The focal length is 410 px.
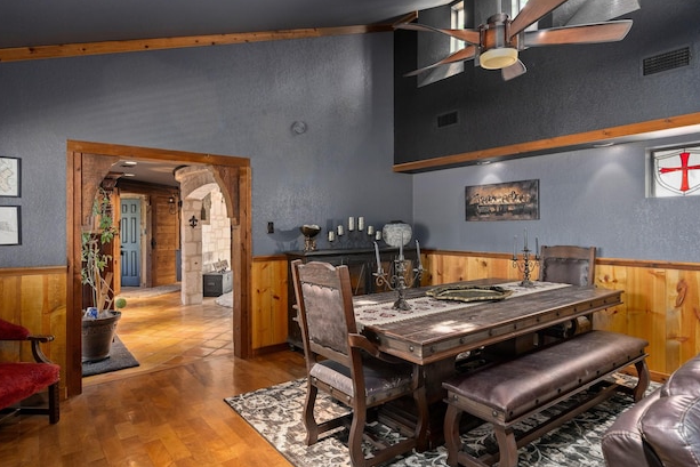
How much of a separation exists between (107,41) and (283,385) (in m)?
3.15

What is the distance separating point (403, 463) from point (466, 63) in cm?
409

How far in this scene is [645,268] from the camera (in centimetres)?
356

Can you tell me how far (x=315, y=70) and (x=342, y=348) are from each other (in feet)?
11.6

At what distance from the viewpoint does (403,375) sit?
2255mm

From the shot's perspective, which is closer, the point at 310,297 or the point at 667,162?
the point at 310,297

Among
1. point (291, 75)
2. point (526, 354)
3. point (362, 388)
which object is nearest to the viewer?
point (362, 388)

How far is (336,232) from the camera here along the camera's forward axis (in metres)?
4.85

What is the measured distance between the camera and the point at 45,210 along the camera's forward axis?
3118mm

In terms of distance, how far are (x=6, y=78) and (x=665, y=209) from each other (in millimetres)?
5211

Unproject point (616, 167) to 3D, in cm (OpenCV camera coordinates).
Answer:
(241, -60, 374)

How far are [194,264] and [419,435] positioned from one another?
18.5ft

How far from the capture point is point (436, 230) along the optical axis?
5.44 meters

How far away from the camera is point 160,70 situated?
368 centimetres

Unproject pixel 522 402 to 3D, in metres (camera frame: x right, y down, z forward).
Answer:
(0.82, 0.81, 1.99)

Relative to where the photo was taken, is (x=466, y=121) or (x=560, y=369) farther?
(x=466, y=121)

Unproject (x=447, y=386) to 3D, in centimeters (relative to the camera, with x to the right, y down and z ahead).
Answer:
(51, 80, 217)

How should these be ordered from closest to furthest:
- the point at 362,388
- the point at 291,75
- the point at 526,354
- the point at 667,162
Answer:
the point at 362,388, the point at 526,354, the point at 667,162, the point at 291,75

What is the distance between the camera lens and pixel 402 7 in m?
4.66

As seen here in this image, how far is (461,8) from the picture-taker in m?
4.80

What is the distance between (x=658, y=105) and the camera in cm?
318

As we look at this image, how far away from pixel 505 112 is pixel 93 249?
15.6 feet

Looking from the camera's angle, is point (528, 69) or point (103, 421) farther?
point (528, 69)
